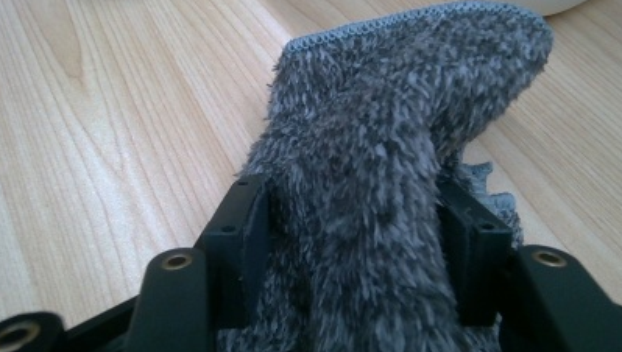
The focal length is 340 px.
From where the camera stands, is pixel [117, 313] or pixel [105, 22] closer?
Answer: pixel [117, 313]
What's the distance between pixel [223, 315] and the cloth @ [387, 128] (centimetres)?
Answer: 5.4
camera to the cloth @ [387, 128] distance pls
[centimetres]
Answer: 7.8
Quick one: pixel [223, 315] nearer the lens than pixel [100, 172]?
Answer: Yes
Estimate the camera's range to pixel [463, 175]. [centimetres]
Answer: 11.0
